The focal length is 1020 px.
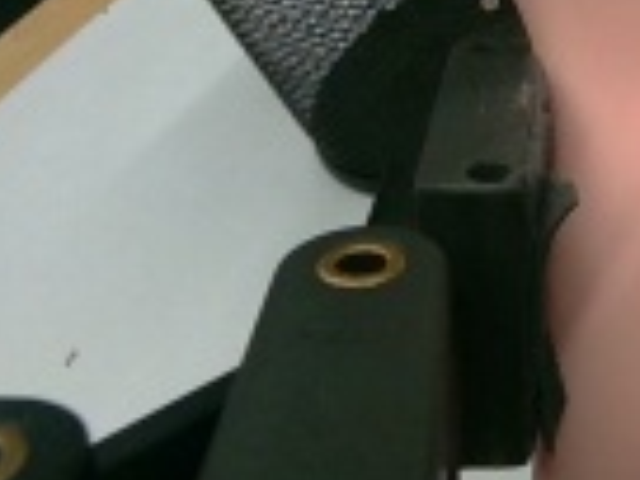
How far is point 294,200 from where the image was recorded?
282 millimetres

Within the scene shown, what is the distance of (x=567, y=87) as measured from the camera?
7.8 centimetres

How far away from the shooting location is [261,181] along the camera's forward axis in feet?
0.966

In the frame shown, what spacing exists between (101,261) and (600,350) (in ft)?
0.807

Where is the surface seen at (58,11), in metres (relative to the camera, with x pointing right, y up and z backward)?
(-0.112, 0.103, -0.490)

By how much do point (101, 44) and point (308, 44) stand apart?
0.596 ft

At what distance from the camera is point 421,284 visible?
0.067 m

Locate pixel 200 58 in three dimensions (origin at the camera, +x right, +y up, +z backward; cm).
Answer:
(-3.8, 6.1, -35.8)

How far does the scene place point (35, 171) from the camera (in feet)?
1.183

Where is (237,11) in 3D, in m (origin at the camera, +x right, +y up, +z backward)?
(-0.017, 0.051, -0.236)

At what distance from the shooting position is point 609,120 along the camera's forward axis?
7.6cm

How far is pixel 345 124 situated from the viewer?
0.255 metres

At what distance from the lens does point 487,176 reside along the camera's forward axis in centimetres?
7.0

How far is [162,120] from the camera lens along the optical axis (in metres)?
0.343
